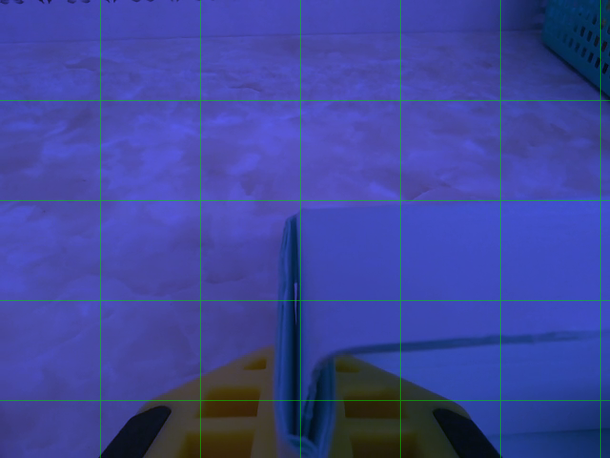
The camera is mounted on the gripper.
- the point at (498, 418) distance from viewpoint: 5.1 in.
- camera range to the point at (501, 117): 11.3 in.
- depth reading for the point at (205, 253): 7.5 in.
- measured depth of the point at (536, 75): 13.3 in.
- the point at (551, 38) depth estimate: 14.4 in.
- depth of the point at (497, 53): 14.5 in.
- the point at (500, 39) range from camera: 15.6 in.
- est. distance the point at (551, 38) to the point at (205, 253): 15.7 in.
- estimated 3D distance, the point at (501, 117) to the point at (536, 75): 3.7 in.
